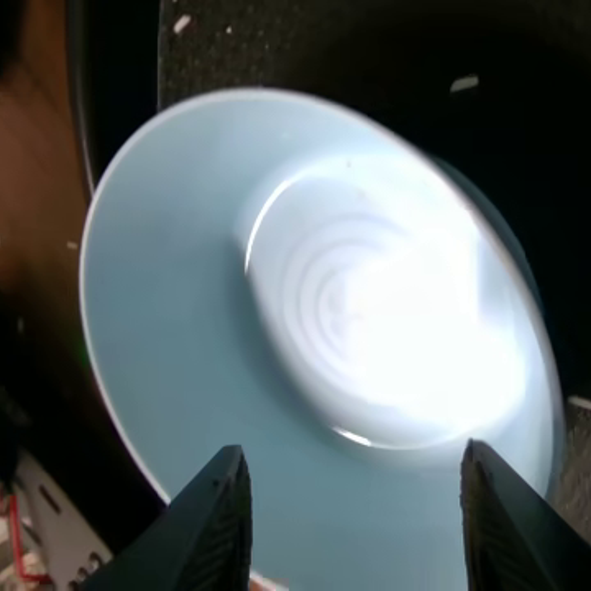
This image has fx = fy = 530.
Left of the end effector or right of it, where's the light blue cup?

Left.

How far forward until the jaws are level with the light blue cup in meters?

Approx. 0.072m.

